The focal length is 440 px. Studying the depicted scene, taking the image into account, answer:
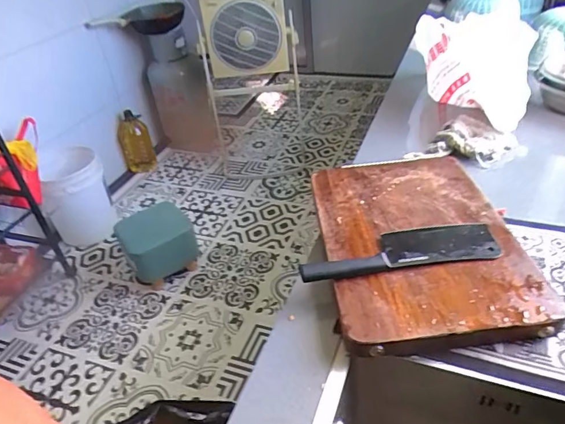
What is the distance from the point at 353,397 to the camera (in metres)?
0.647

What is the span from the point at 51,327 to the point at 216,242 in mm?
732

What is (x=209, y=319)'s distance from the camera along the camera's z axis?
1677 mm

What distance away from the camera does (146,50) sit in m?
2.416

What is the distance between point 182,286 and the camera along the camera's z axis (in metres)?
1.814

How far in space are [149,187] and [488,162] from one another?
1.959 meters

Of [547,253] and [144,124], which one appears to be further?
[144,124]

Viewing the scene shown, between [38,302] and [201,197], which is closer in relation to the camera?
[38,302]

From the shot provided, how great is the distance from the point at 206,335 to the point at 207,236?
570mm

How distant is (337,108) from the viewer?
287.1cm

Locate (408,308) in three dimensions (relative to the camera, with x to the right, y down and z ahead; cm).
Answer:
(16.1, 12.3, 56.6)

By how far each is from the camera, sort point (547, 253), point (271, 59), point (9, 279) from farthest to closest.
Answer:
point (271, 59) → point (9, 279) → point (547, 253)

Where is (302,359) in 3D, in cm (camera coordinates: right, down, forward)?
(2.6, 18.5, 55.9)

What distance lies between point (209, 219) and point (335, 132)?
39.74 inches

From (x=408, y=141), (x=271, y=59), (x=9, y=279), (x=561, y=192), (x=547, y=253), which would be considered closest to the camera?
(x=547, y=253)

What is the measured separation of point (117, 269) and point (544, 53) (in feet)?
5.715

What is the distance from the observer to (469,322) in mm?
536

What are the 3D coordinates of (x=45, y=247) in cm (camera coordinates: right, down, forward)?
(-96.9, 14.6, 182.1)

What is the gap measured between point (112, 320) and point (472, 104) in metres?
1.446

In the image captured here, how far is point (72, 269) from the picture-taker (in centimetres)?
192.5

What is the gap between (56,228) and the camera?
79.29 inches

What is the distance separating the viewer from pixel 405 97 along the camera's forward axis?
1.222 m

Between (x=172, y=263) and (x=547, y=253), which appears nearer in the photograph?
(x=547, y=253)
